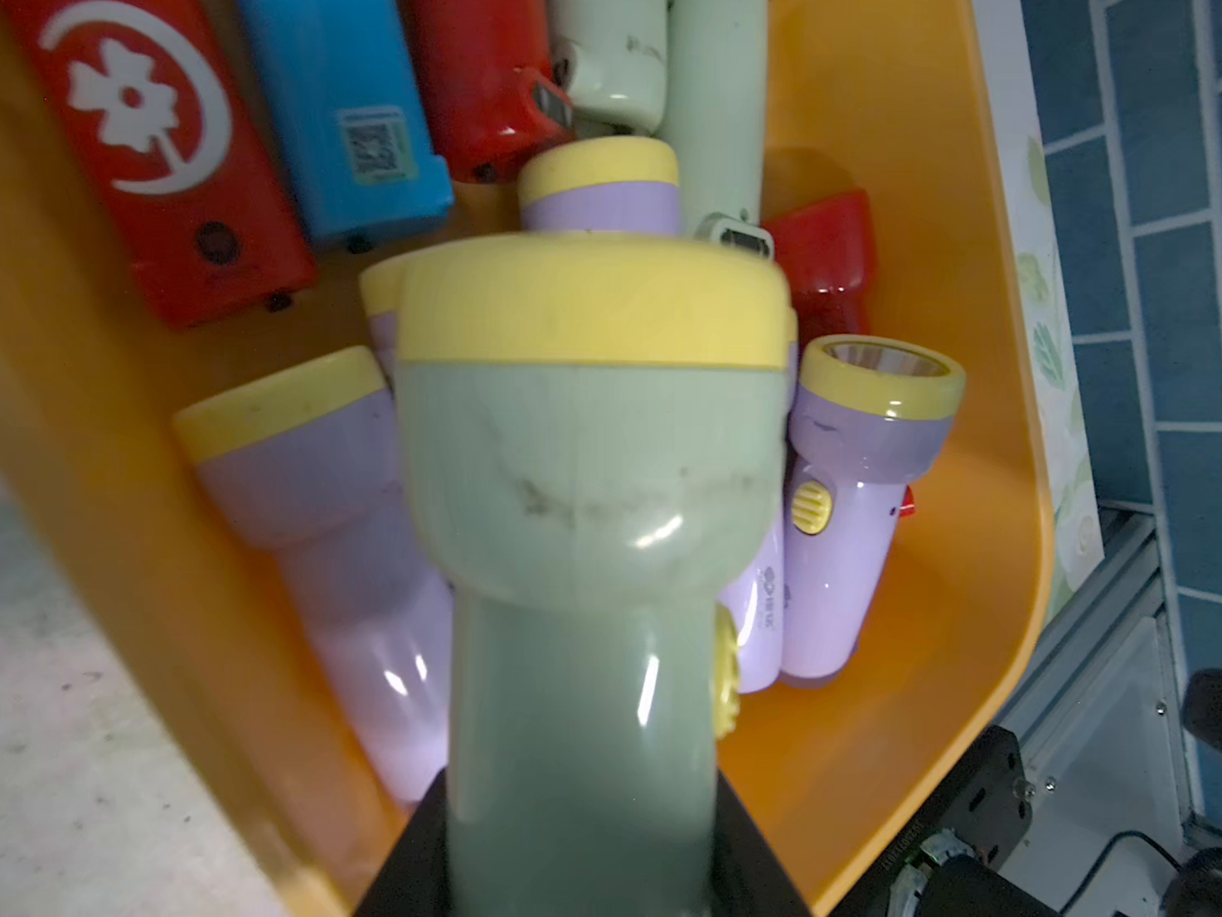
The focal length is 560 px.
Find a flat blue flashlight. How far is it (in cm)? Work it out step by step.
Position in the image: (332, 79)
Edge pixels: (263, 92), (407, 50)
Size in pixels = sqrt((407 - 263)^2 + (92 - 50)^2) = 150 px
Real size ≈ 3.3 cm
Depth = focal length * real size / size in pixels = 560 * 3.3 / 150 = 12.3 cm
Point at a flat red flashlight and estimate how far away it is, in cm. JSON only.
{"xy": [143, 119], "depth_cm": 11.3}
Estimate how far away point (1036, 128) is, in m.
0.316
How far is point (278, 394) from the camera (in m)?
0.118
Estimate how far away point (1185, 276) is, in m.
0.334
